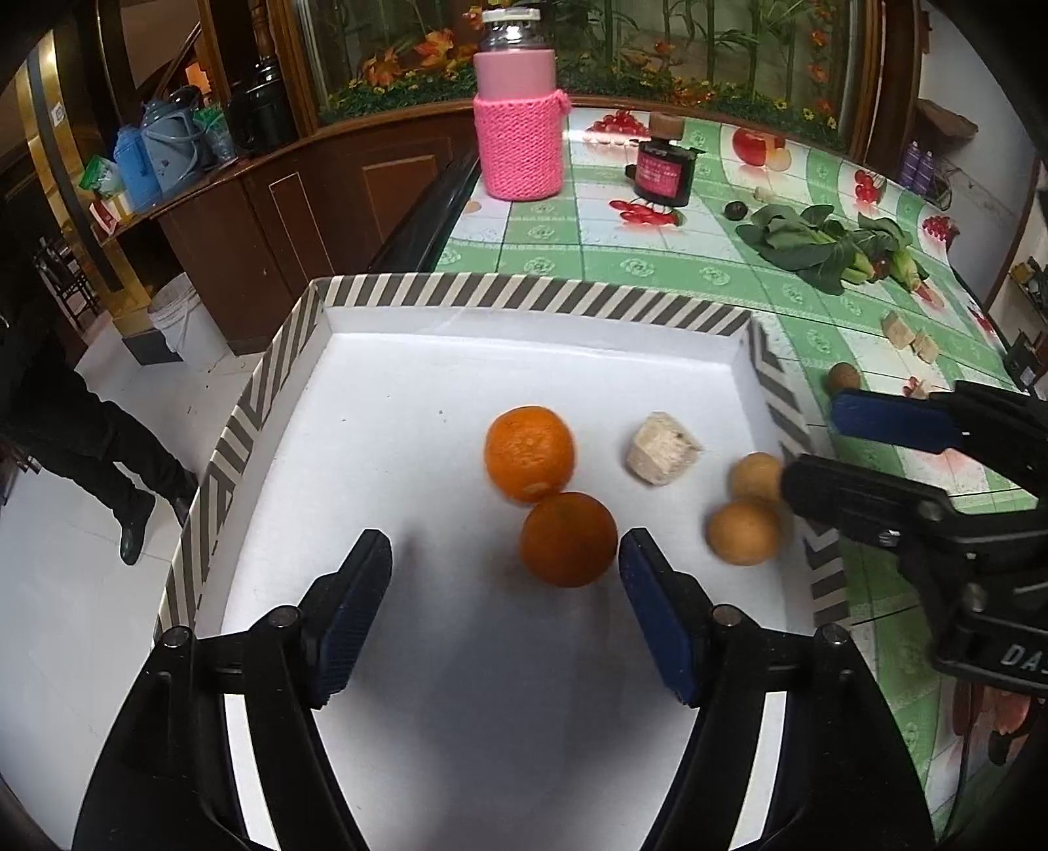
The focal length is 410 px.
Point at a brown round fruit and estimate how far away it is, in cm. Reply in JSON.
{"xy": [569, 536], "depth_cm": 11.6}
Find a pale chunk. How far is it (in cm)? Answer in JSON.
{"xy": [663, 450], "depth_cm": 13.9}
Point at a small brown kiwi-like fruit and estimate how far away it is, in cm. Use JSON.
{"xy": [744, 533], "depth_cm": 12.1}
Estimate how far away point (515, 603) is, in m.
0.128
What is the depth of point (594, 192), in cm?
33.7
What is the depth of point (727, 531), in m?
0.125
